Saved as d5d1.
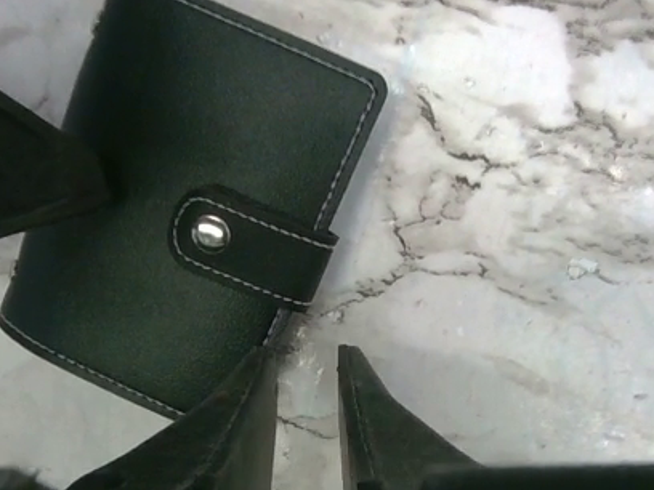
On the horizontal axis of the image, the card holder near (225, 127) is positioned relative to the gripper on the left.
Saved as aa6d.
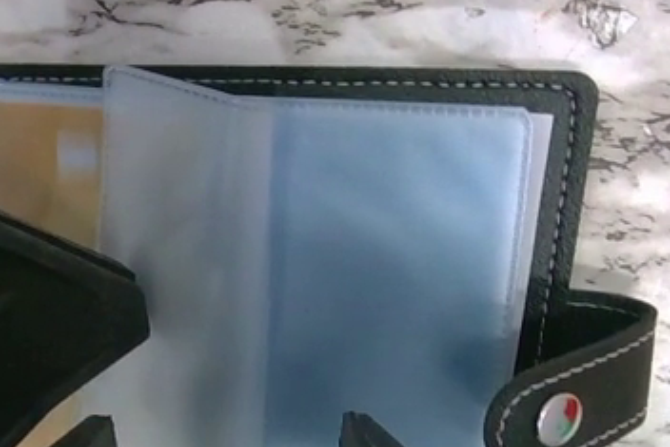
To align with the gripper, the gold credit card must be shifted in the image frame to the right.
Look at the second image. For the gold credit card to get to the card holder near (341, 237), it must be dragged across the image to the right.
